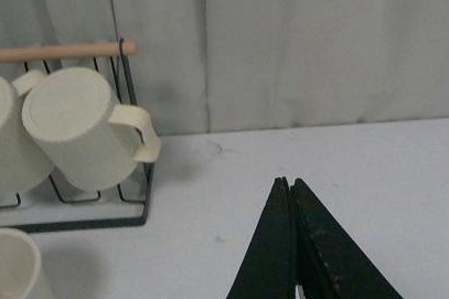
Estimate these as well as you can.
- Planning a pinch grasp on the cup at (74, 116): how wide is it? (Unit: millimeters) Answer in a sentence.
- It measures about 71 mm.
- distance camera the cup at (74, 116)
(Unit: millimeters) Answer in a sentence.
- The camera is 354 mm from the cup at (74, 116).
